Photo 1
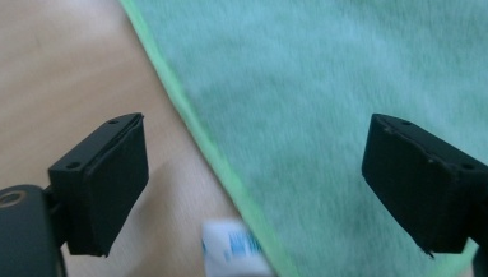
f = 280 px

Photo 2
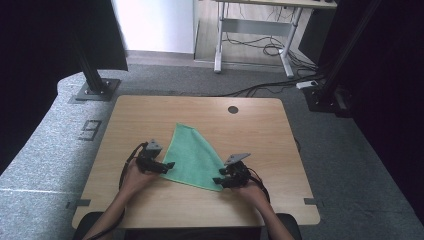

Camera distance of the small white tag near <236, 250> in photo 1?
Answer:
Approximately 0.106 m.
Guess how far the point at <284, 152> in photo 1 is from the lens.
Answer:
Approximately 0.124 m.
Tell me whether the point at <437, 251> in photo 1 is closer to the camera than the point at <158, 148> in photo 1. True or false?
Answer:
True.
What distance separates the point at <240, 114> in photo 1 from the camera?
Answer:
Approximately 0.131 m.
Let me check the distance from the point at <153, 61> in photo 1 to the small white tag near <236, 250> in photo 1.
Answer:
Approximately 0.099 m.
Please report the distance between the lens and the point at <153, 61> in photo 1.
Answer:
Approximately 0.140 m.
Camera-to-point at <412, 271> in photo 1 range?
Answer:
Approximately 0.107 m.
